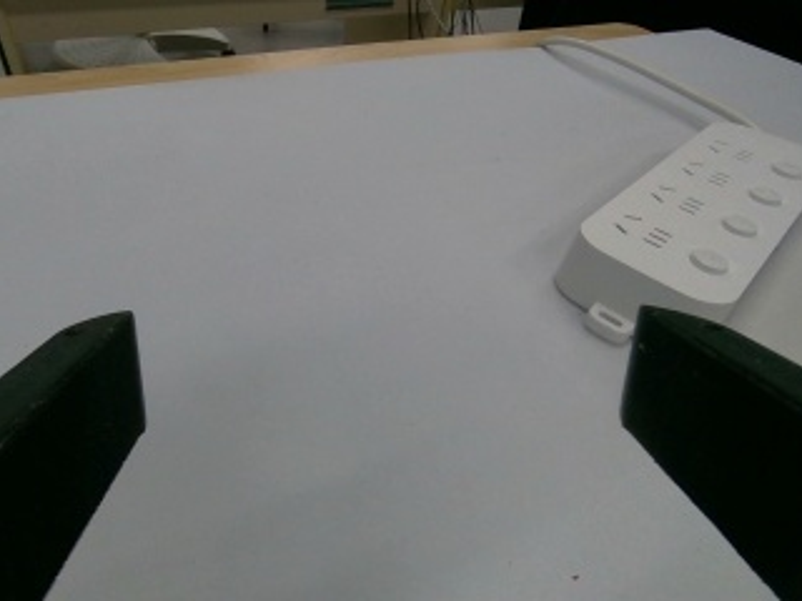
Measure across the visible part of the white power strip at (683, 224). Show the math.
True span: about 6.9 cm
Edges: (630, 186), (755, 275)
Apparent span = sqrt((755 - 630)^2 + (275 - 186)^2) = 153 px
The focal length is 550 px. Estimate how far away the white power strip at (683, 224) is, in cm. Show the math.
Distance from the camera = focal length * true span / apparent span = 550 * 6.9 / 153 = 24.8 cm
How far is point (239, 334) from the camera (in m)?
0.224
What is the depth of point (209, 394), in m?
0.201
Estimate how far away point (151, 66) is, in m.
0.477
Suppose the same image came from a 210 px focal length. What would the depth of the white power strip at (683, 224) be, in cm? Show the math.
Distance from the camera = focal length * true span / apparent span = 210 * 6.9 / 153 = 9.5 cm
